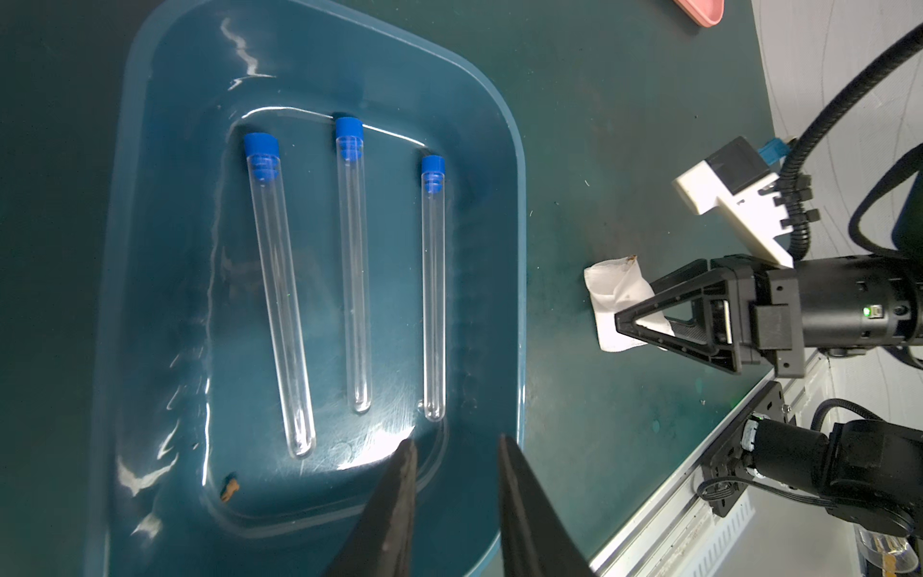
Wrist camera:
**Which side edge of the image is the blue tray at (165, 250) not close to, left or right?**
Right

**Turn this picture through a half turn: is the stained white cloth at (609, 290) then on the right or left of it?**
Left

